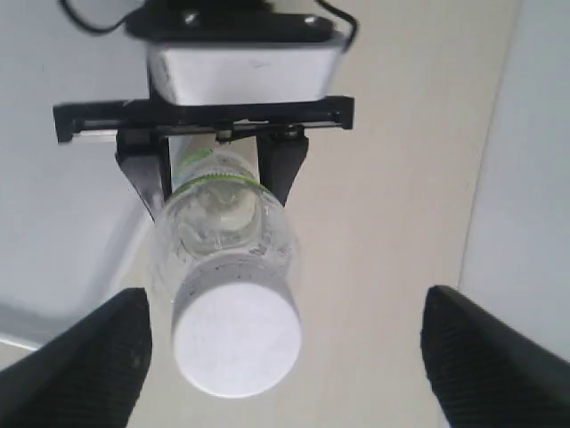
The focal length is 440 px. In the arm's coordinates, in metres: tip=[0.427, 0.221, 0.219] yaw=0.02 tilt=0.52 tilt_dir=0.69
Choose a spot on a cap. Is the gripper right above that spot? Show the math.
Cap: pixel (236, 339)
Going straight down, the gripper lands at: (266, 304)
Gap right in the image: about -0.008 m
Gap up in the image: about -0.011 m
Image right, in the arm's axes = (cos(yaw), sin(yaw)) = (cos(0.02), sin(0.02)) = (1.000, 0.020)
Image up, in the arm's axes = (-sin(yaw), cos(yaw)) = (-0.020, 1.000)
Move = gap right * image right + gap up * image up = -0.008 * (1.000, 0.020) + (-0.011) * (-0.020, 1.000) = (-0.008, -0.011) m
Goal = tip + move = (0.427, 0.221) + (-0.008, -0.011) = (0.419, 0.210) m
Length of the move = sqrt((-0.008)^2 + (-0.011)^2) = 0.014 m
Lined up (within 0.02 m)? 0.014 < 0.02, so yes
